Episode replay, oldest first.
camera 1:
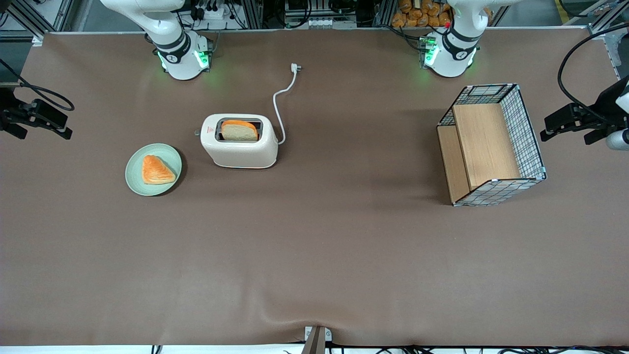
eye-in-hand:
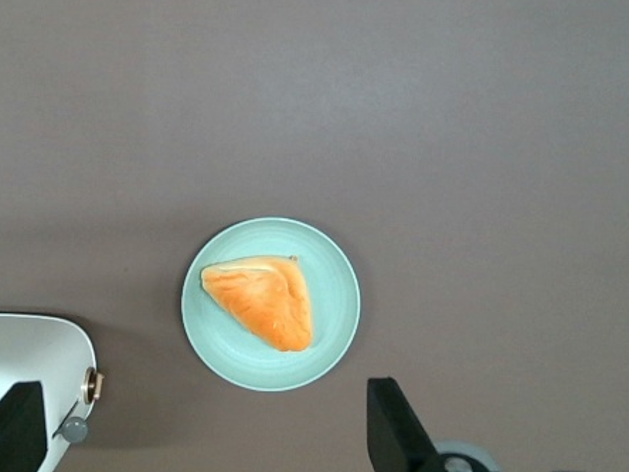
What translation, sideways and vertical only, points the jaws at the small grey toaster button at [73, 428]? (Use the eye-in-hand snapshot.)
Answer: left: 15.3 cm, down: 21.7 cm
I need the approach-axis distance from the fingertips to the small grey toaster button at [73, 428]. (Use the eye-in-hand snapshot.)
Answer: approx. 33.1 cm
